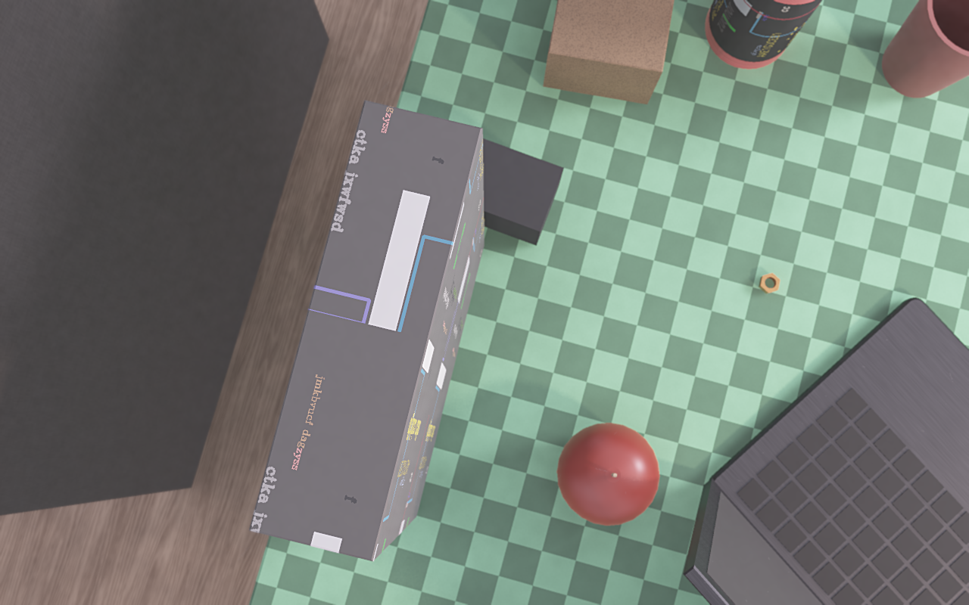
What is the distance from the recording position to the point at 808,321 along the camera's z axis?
0.783m

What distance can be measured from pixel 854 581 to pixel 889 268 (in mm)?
224

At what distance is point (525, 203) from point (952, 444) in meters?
0.343

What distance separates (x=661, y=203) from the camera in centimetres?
79.5

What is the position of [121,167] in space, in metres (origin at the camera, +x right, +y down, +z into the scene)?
(-0.361, -0.135, 1.083)

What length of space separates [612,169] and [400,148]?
1.085 feet

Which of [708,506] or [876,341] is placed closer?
[708,506]

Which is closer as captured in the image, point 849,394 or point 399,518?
point 399,518

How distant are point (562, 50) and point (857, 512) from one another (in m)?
0.377

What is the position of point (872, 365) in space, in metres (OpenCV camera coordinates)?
(0.274, 0.045, 0.767)

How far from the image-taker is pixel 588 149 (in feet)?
2.625

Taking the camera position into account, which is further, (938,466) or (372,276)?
(938,466)

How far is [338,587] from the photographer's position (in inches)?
29.91

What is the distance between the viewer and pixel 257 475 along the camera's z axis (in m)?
1.688

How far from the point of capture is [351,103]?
1.766 metres

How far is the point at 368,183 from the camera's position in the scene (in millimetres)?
494

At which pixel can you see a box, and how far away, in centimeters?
(378, 336), 48.5 centimeters

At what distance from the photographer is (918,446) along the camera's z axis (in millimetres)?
760
